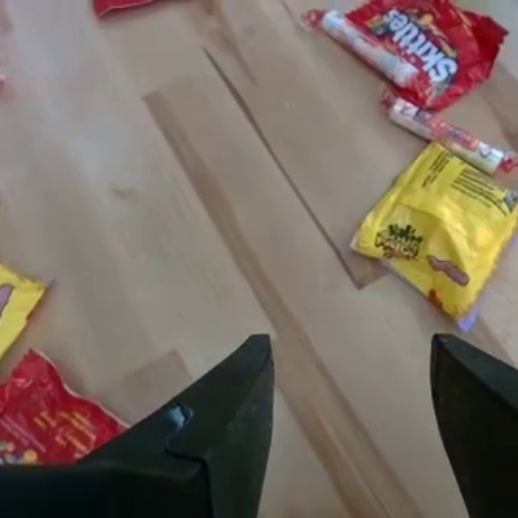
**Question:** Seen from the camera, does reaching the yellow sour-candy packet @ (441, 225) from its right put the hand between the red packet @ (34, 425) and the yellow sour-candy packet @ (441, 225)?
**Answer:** no

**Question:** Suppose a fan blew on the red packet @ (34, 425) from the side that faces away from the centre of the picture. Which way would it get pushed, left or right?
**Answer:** right

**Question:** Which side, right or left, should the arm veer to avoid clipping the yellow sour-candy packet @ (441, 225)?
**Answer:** left

